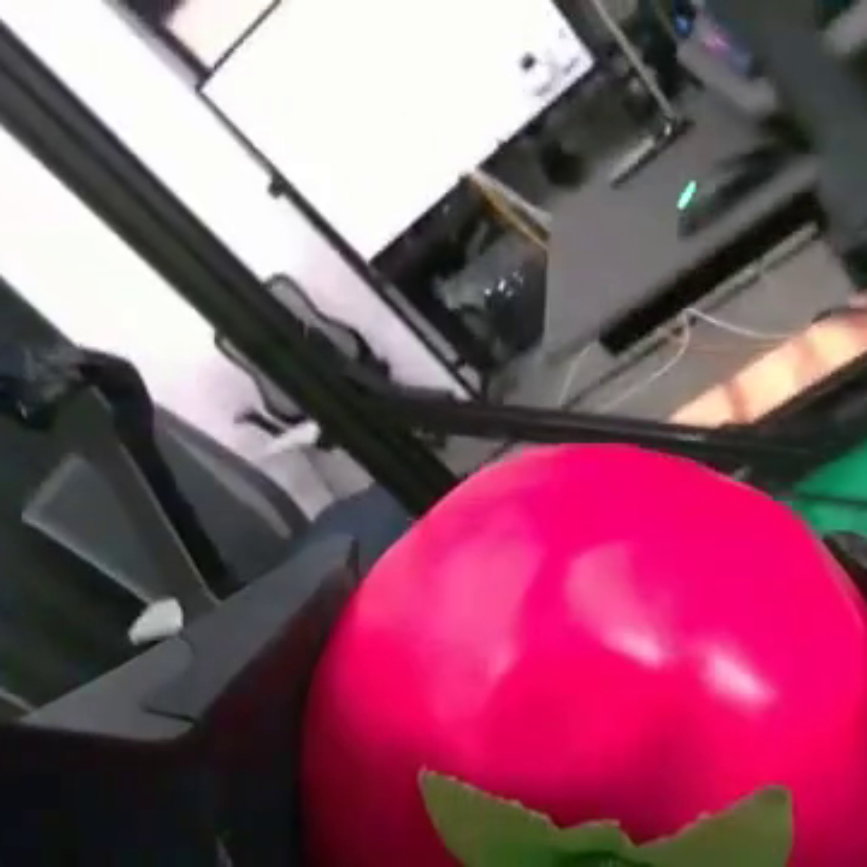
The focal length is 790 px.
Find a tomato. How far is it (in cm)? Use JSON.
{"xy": [610, 653], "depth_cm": 7.0}
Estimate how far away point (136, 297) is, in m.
2.855
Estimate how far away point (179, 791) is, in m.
0.059
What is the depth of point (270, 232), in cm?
343.3
